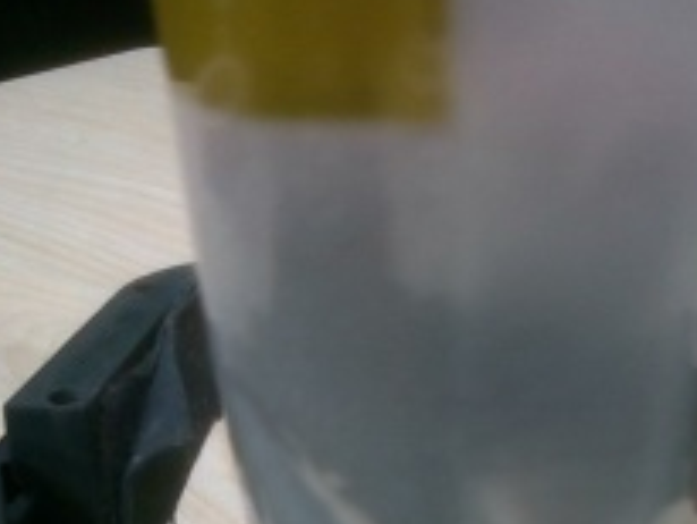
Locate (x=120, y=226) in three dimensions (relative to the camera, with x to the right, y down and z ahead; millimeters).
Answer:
(-103, -16, 343)

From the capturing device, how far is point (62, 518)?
0.224 feet

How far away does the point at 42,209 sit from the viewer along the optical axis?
14.52 inches

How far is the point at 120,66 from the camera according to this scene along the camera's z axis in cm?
61.7

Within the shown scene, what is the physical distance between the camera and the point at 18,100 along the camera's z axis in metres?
0.547

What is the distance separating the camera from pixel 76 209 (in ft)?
1.200

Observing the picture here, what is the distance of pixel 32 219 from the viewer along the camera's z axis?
35.9 cm

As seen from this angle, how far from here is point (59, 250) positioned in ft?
1.073

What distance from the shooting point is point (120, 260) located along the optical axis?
31.4 centimetres

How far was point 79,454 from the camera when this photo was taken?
0.218 feet
